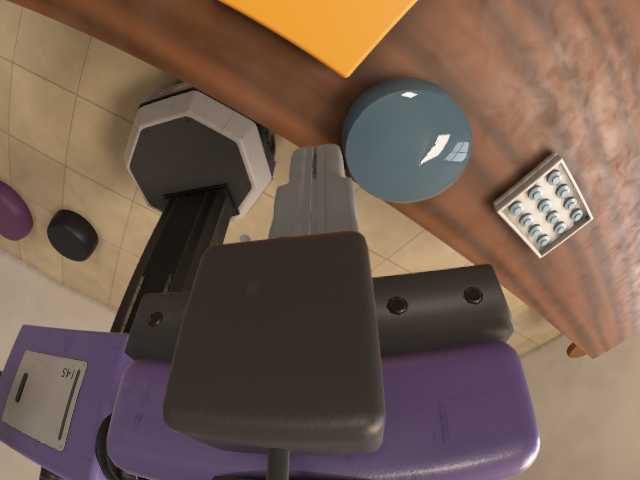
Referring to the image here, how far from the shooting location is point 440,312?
0.215 feet

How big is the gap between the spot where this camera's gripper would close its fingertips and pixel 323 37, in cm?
11.8

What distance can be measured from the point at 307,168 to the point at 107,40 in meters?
0.251

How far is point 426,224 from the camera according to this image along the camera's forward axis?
0.368 metres

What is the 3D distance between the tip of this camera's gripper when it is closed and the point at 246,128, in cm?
80.5

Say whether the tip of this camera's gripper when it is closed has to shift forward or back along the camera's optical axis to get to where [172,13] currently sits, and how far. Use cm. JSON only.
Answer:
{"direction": "forward", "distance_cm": 4.6}

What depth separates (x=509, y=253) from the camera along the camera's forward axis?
404 millimetres

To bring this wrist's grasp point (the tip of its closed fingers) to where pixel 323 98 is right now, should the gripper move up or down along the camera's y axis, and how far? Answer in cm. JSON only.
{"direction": "up", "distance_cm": 8.9}

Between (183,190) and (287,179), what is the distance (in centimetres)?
42.6

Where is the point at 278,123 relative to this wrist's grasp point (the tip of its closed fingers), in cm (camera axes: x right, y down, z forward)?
(-3.8, -7.2, 12.6)

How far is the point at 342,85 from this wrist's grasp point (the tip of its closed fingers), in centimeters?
14.0

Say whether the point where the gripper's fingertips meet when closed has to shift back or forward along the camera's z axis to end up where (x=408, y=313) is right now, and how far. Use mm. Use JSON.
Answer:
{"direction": "back", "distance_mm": 88}

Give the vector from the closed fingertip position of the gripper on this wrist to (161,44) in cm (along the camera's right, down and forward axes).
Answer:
(-13.6, -13.3, 6.5)

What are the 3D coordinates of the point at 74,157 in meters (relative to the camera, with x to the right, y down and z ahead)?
(-1.109, -0.373, 1.138)

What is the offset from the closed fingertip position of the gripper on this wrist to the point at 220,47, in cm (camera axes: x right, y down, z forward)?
(-8.2, -12.5, 7.2)

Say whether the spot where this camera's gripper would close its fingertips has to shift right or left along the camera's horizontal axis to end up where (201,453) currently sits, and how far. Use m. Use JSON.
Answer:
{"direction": "left", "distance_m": 0.023}

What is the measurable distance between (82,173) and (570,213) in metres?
1.697

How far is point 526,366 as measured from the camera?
99.49 inches

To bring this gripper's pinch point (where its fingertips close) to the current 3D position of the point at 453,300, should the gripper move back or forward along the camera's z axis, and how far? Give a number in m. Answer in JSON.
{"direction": "back", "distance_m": 0.088}

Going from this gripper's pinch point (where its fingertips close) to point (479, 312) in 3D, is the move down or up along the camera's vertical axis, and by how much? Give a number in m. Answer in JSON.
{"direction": "down", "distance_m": 0.050}
